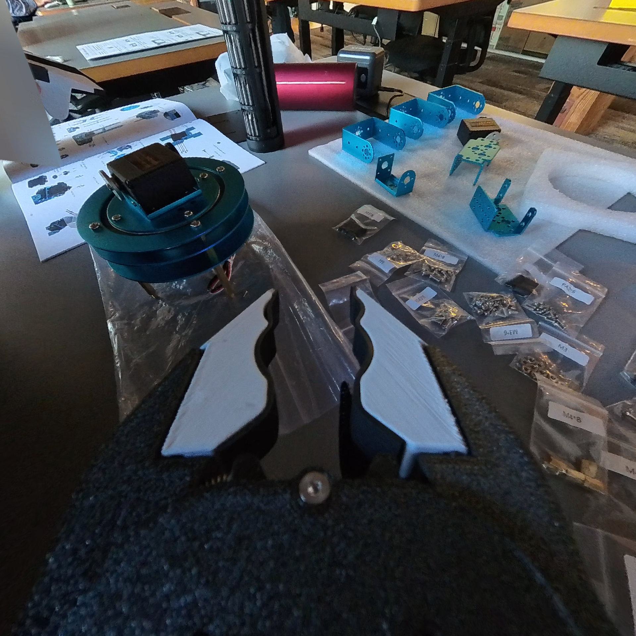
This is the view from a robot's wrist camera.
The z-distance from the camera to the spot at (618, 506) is fourteen centimetres.
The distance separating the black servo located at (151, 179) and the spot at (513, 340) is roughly twenty-seven centimetres.
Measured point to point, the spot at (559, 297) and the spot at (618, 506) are fourteen centimetres apart.
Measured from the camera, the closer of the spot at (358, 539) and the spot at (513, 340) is the spot at (358, 539).
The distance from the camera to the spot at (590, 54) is seventy-four centimetres.
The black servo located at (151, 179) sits seventeen centimetres from the camera.
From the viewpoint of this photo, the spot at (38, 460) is seventeen centimetres away.
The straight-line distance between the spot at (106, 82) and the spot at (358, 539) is one hundred nineteen centimetres.
